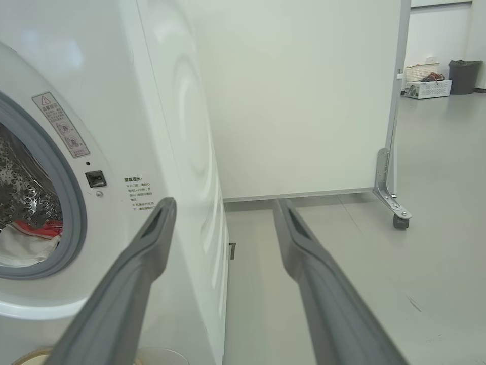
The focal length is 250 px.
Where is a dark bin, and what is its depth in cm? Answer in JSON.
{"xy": [463, 69], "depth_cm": 255.8}
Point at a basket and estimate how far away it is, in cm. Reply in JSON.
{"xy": [418, 71], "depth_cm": 281.8}
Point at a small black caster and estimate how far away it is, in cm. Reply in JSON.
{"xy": [400, 223], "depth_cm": 78.8}
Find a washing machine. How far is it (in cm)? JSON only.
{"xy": [51, 130], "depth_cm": 28.4}
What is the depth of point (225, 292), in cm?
65.9
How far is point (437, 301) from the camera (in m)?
0.568
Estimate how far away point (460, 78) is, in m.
2.614
